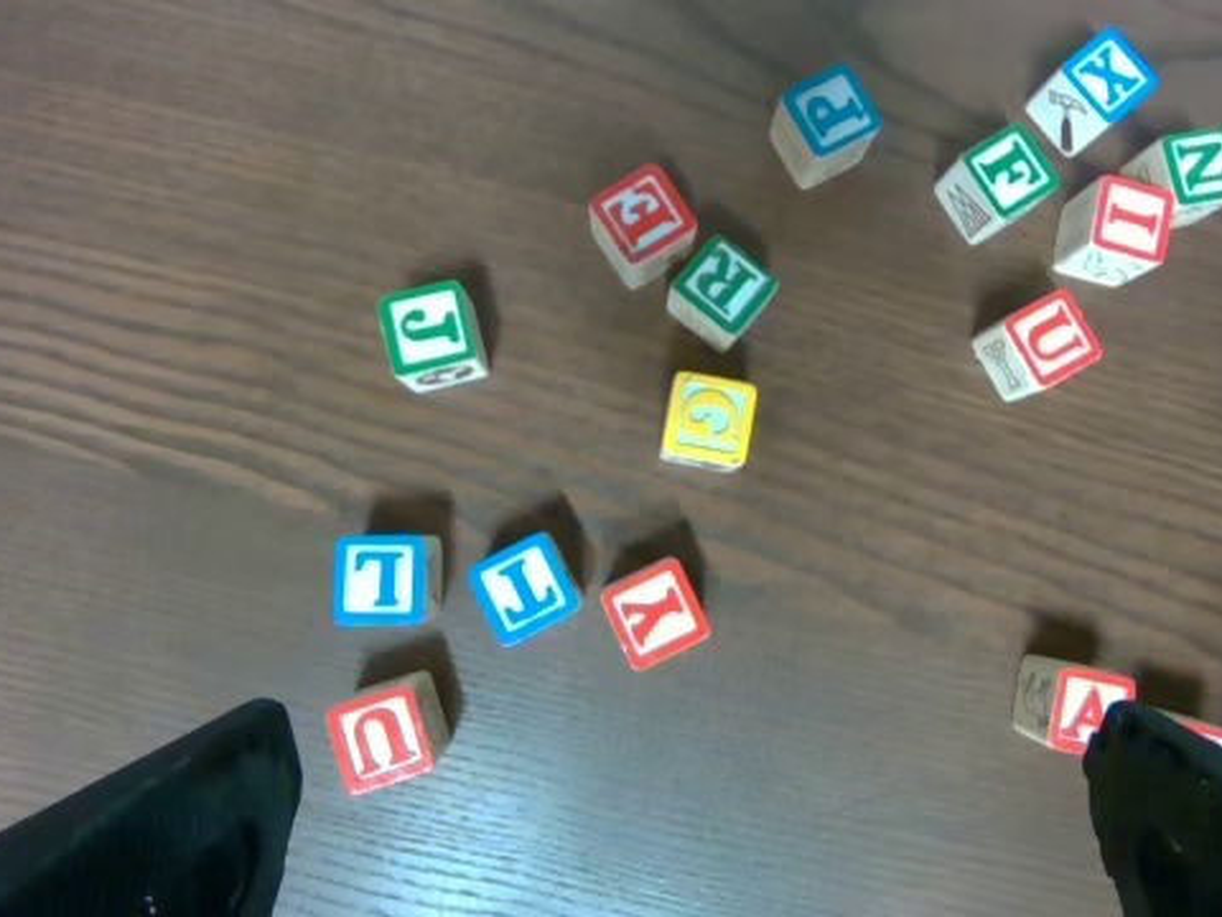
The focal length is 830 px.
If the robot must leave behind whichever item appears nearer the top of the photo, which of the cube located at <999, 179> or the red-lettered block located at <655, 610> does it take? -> the red-lettered block
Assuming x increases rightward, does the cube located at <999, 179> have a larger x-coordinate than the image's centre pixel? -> yes
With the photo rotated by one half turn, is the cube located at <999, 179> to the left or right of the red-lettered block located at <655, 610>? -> left
